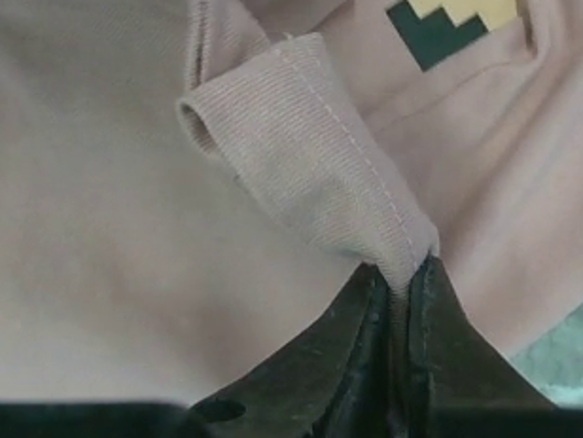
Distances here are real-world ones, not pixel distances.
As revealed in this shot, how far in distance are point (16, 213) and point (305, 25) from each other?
0.279 feet

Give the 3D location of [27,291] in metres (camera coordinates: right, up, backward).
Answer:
(-0.064, -0.017, -0.199)

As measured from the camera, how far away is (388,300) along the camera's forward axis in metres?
0.12

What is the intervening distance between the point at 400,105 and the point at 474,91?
0.066ft

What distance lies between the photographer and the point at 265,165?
0.13 meters

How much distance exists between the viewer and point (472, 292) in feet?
0.68

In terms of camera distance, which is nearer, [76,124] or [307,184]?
[307,184]

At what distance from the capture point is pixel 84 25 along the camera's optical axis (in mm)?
151

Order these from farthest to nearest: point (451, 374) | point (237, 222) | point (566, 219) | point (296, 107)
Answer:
point (566, 219) → point (237, 222) → point (296, 107) → point (451, 374)

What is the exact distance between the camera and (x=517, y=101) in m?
0.19

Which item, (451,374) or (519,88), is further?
(519,88)

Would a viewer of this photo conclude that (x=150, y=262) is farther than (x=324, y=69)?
Yes

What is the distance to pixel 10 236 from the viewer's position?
197 millimetres

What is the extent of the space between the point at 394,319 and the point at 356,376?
0.03m

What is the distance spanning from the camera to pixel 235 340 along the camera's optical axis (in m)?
0.18

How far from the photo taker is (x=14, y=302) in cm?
20.1

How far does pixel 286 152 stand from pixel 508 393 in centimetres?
6.2

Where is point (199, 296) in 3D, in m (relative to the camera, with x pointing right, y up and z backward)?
(-0.021, -0.018, -0.183)

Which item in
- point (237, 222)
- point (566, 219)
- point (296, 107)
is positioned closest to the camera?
point (296, 107)

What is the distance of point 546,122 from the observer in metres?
0.19

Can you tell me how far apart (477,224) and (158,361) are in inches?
3.52

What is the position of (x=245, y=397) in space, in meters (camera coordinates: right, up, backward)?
(-0.005, -0.019, -0.082)
